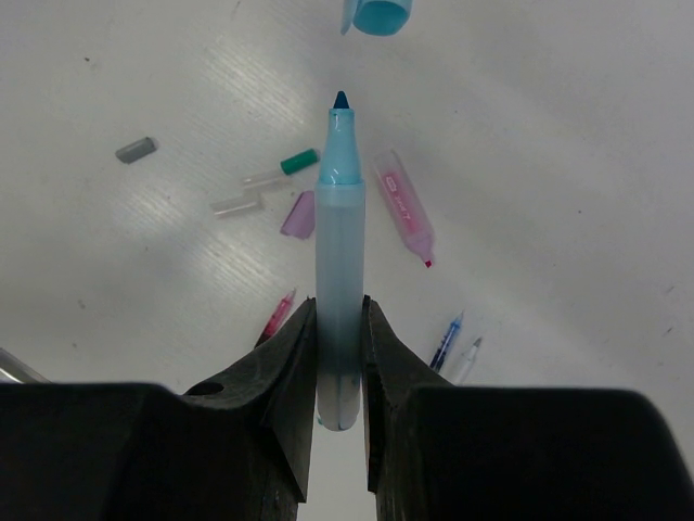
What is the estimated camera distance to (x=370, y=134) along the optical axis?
0.361m

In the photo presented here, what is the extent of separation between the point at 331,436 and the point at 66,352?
26.2cm

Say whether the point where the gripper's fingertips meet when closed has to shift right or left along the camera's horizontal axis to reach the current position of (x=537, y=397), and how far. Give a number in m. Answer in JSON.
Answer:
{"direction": "right", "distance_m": 0.020}

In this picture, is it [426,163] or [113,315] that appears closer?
[426,163]

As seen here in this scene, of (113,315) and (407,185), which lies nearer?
(407,185)

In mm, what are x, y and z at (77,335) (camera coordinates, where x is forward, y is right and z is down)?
(396, -261, 73)

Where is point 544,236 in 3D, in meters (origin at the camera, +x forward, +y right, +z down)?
(0.361, 0.161, -0.019)

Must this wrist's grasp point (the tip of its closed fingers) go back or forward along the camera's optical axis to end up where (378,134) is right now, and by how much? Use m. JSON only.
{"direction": "forward", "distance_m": 0.211}

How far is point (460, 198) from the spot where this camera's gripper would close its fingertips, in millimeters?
243

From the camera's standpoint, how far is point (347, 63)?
356 mm

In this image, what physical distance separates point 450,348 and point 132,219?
30.5 cm

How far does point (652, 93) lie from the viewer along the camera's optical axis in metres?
0.345

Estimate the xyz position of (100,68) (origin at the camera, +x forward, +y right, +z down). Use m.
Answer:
(0.368, -0.222, -0.165)

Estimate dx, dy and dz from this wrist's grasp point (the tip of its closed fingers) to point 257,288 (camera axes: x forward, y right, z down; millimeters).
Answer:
(231, -82, 8)

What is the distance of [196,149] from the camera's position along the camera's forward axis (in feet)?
1.215

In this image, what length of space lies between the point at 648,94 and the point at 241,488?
1.370 feet

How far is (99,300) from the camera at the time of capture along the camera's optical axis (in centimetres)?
39.0

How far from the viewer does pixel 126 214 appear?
1.246 ft

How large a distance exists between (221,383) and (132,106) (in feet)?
1.216

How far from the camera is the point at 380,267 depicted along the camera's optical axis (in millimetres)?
372

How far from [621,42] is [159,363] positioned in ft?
1.590

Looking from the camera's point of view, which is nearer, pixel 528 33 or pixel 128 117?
pixel 528 33

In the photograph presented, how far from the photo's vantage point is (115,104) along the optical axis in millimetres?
370

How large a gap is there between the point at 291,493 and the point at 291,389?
2.3cm

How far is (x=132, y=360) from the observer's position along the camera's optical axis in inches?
15.55
